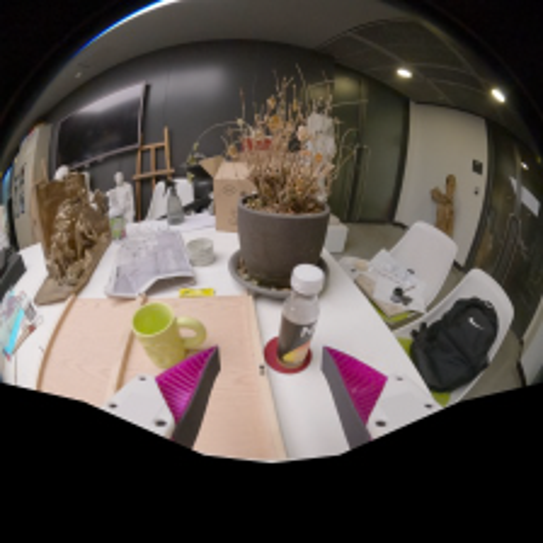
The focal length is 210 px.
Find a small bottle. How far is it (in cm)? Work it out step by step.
Pixel: (301, 309)
Edge pixels: (285, 312), (315, 320)
Size in the image = √((315 - 285)² + (320 - 312)²) = 31 px
Physical size ≈ 4.4 cm
Distance from the camera = focal length × physical size / size in the image = 210 × 4.4 / 31 = 29.8 cm
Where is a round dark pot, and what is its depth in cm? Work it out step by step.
Pixel: (272, 246)
Edge pixels: (241, 239), (321, 249)
Size in the image = √((321 - 241)² + (249 - 239)²) = 81 px
Physical size ≈ 18.4 cm
Distance from the camera = focal length × physical size / size in the image = 210 × 18.4 / 81 = 47.7 cm
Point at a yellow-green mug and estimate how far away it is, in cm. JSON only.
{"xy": [156, 326], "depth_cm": 34.1}
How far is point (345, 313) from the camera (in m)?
0.478
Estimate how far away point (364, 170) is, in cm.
292.7
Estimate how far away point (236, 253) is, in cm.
60.7
